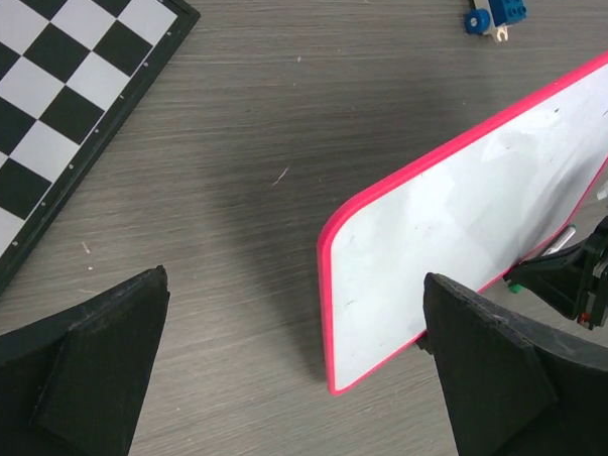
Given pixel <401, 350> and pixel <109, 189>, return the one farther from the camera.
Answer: pixel <401, 350>
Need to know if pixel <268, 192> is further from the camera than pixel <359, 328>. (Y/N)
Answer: Y
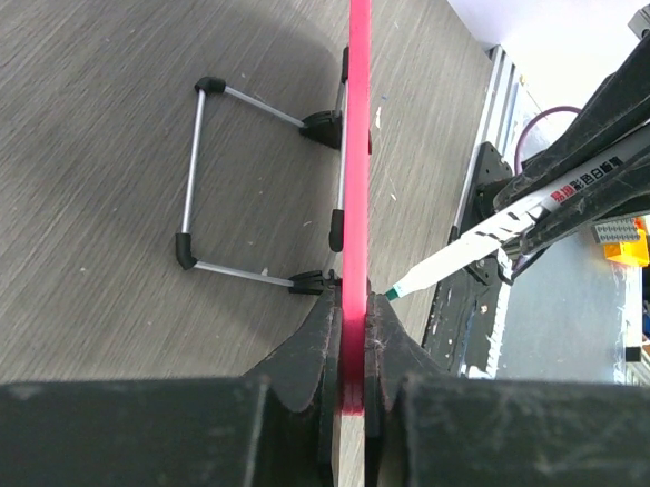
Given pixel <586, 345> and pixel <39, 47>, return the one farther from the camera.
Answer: pixel <586, 345>
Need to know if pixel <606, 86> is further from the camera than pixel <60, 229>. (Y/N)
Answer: N
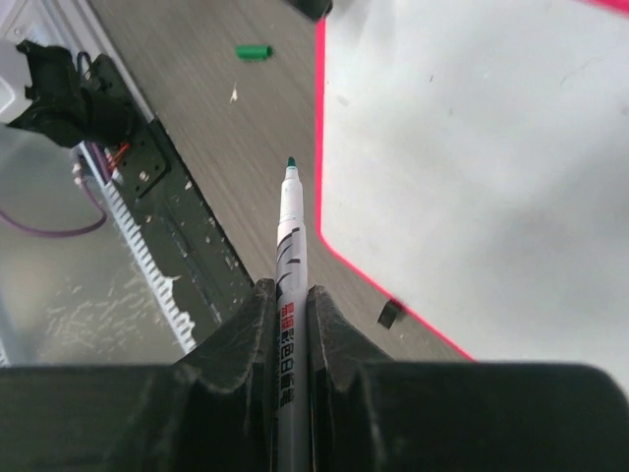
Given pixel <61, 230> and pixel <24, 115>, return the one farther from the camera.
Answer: pixel <61, 230>
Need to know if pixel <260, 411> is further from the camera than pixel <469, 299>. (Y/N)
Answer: N
